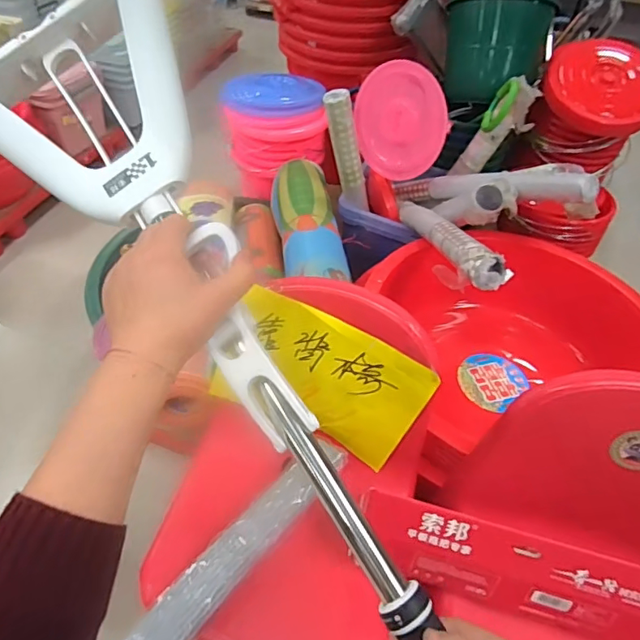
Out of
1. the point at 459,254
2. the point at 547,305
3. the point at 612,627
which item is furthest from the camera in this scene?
the point at 547,305

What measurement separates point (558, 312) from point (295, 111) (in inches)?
40.39

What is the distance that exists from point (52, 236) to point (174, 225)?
2001 millimetres

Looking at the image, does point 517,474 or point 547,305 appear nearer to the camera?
point 517,474

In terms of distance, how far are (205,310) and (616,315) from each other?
1.138 m

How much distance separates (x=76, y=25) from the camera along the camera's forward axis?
0.461 meters

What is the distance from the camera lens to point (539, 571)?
0.622 metres

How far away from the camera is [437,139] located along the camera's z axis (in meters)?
1.338

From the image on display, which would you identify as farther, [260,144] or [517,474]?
[260,144]

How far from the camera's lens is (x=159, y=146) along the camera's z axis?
42.8 centimetres

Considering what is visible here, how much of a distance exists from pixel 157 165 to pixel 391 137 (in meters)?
1.136

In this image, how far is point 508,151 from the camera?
68.86 inches

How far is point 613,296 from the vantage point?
3.905ft

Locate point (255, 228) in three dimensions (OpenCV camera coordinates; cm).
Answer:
(-18.9, -27.3, 143.9)

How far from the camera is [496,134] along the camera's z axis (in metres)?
1.454

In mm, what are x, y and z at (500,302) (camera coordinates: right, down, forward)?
(492, -53, 1391)

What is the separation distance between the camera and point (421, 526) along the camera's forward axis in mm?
622

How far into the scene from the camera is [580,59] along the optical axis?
4.794 ft

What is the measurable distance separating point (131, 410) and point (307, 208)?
1077mm

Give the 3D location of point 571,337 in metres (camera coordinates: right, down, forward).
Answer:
(0.628, 0.039, 1.292)

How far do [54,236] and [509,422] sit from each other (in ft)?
6.629

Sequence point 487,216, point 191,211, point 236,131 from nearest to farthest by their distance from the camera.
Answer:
point 487,216
point 191,211
point 236,131

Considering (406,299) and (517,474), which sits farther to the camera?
(406,299)
